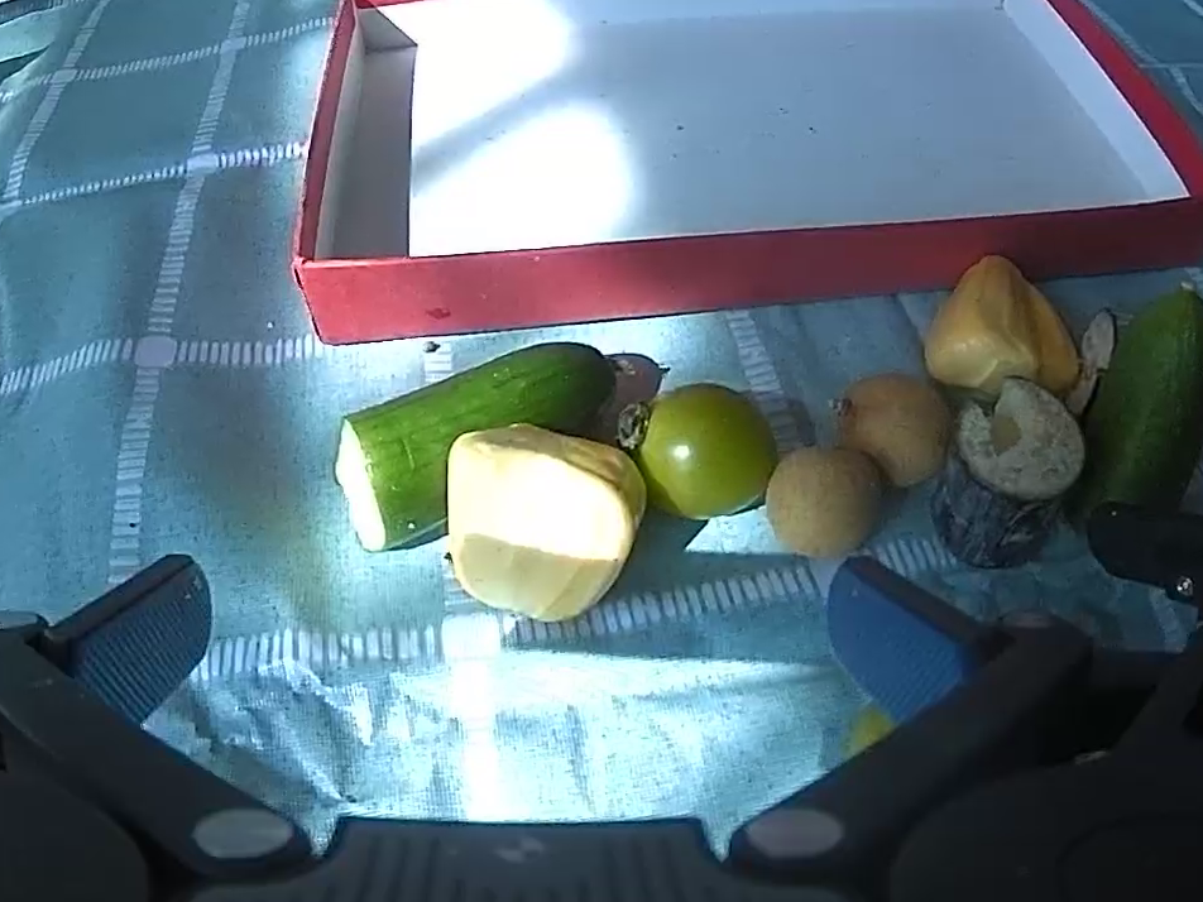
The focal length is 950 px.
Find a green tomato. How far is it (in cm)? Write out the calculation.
Pixel: (709, 450)
Edge pixels: (673, 391), (731, 516)
Size in the image = sqrt((731 - 673)**2 + (516 - 391)**2) = 138 px
Physical size ~ 3.3 cm
Depth = focal length * physical size / size in the image = 950 * 3.3 / 138 = 22.7 cm
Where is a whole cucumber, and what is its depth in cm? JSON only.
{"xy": [1151, 406], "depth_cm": 18.8}
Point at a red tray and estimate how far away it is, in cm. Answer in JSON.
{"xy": [753, 279], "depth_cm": 27.0}
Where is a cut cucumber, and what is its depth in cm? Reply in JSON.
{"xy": [475, 418], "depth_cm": 22.2}
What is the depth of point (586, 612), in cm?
21.5
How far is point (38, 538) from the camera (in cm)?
23.6
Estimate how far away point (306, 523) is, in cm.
23.7
